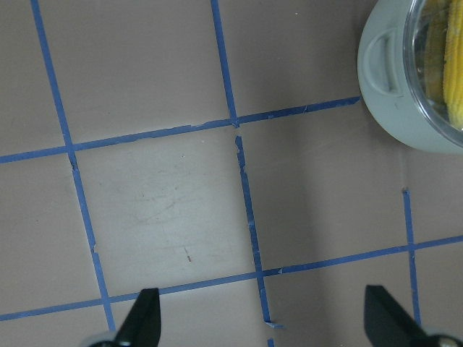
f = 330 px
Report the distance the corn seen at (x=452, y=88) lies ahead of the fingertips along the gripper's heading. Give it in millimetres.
The corn seen at (x=452, y=88): 261 millimetres.
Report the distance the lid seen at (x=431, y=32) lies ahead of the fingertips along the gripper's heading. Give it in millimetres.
The lid seen at (x=431, y=32): 272 millimetres.
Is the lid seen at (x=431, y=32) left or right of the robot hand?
The lid seen at (x=431, y=32)? right.
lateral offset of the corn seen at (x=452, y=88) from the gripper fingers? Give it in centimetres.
25.5 centimetres right or so.
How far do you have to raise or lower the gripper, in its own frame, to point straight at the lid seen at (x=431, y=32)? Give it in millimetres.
Go 205 millimetres up.
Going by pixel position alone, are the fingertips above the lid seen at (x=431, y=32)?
No.
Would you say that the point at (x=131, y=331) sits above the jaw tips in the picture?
No.
